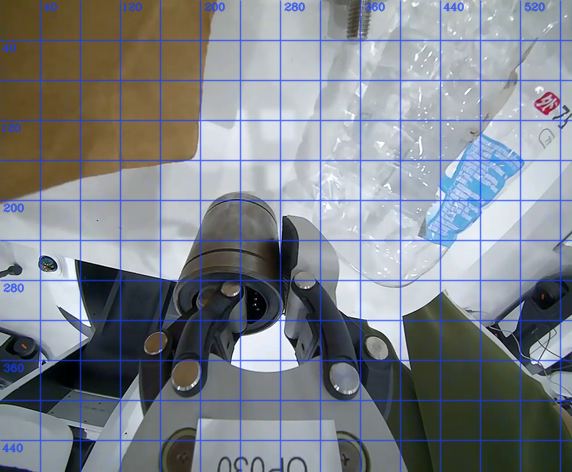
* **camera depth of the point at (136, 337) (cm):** 60.3
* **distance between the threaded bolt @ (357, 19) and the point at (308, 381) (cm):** 13.4
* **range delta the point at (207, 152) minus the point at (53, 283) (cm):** -46.3
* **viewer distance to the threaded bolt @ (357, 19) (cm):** 8.0
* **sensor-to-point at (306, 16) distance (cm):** 8.7
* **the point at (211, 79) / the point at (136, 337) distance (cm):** 71.2
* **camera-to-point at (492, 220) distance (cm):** 14.9
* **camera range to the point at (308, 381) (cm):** 6.0
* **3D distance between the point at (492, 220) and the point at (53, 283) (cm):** 90.6
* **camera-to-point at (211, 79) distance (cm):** 10.2
